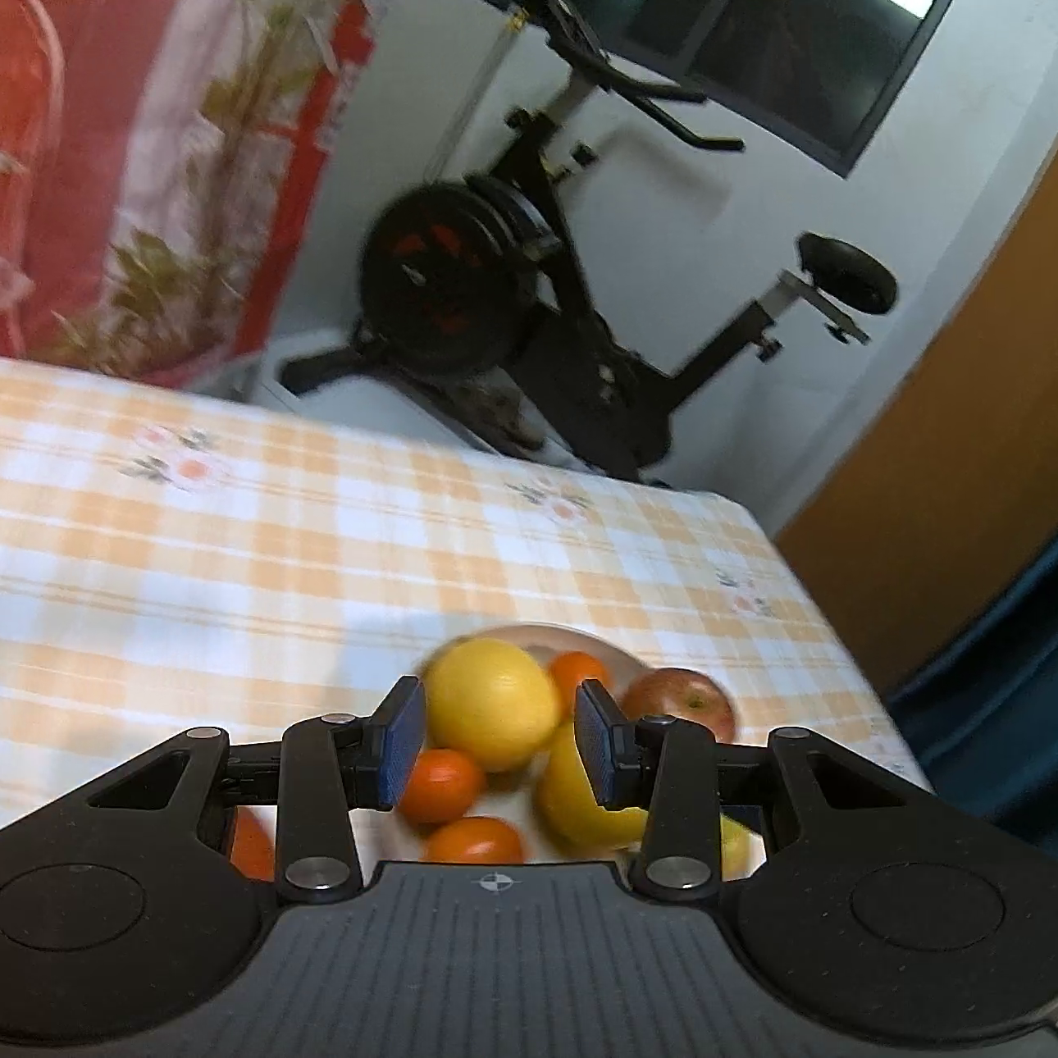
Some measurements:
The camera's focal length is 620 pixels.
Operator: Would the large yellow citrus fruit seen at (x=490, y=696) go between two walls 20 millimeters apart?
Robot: no
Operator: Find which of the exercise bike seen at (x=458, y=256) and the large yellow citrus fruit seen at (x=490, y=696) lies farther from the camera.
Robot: exercise bike
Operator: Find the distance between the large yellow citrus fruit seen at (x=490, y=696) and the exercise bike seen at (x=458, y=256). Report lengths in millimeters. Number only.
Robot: 1170
